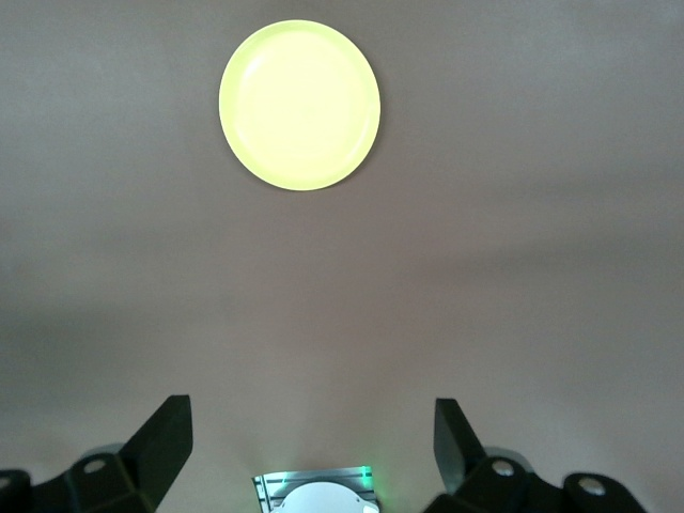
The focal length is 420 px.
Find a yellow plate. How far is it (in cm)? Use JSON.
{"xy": [297, 93], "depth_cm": 47.7}
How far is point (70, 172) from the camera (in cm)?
51.2
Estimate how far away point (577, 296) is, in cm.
55.8
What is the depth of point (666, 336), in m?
0.57
